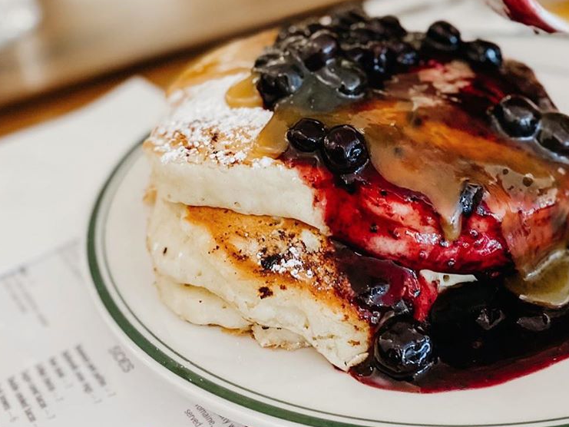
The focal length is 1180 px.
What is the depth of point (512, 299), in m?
0.339
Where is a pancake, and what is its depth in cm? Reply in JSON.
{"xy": [360, 187], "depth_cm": 32.9}
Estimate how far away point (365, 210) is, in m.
0.329
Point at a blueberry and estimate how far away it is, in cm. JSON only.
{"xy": [403, 348], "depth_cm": 31.4}
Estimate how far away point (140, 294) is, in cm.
34.3
